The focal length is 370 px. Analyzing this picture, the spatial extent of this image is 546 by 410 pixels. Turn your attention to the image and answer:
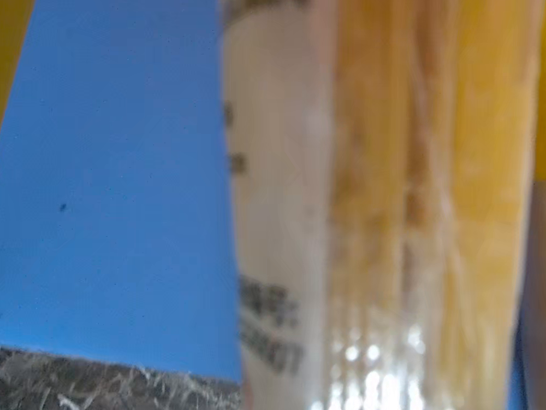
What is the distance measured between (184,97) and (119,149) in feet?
0.093

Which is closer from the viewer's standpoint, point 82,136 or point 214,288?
point 214,288

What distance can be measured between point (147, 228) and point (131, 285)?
18 millimetres

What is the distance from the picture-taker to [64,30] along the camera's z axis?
6.35 inches

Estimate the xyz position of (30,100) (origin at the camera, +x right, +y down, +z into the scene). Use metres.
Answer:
(-0.083, -0.034, 0.159)

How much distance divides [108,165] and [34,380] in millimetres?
227

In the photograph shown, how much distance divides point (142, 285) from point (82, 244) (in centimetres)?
2.5

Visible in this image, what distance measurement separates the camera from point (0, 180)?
0.511ft

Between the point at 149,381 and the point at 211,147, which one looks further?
the point at 149,381

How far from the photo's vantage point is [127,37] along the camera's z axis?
155mm

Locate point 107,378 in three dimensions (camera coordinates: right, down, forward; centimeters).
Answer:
(-11.1, 11.5, 28.9)

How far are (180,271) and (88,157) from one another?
51mm

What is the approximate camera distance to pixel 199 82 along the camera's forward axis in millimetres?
146

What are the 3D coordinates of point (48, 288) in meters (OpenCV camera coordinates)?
(-0.072, 0.027, 0.145)

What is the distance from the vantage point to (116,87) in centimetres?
15.3

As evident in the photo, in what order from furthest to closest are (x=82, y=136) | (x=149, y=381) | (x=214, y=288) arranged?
(x=149, y=381)
(x=82, y=136)
(x=214, y=288)

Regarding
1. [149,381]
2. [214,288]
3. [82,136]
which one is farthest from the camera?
[149,381]

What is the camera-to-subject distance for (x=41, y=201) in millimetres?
151

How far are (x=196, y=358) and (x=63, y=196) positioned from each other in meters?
0.070

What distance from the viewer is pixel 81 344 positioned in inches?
5.47

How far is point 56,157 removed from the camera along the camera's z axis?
153 millimetres

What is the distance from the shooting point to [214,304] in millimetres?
131

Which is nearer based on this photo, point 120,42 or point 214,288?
point 214,288
